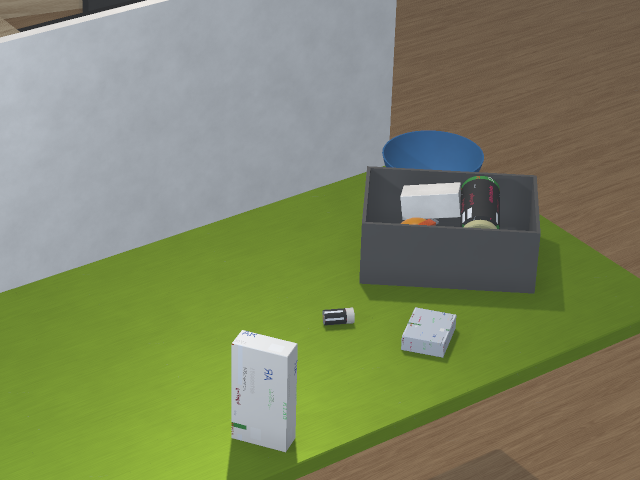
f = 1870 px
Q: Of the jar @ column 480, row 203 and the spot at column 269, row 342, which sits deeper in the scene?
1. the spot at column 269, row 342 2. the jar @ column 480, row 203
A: 2
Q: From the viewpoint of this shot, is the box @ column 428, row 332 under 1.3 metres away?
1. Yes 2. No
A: 2
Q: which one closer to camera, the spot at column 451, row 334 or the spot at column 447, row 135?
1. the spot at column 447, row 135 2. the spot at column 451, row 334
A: 2
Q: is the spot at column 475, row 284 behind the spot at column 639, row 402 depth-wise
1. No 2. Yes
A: 1
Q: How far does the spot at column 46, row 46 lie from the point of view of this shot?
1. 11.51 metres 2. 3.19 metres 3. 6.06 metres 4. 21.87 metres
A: 2
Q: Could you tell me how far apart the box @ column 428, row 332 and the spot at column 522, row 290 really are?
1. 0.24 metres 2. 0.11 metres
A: 1
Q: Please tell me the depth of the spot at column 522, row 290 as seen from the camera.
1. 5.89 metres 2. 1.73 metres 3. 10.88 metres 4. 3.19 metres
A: 4
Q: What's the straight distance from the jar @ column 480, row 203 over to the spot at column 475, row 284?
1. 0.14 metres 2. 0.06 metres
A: 1
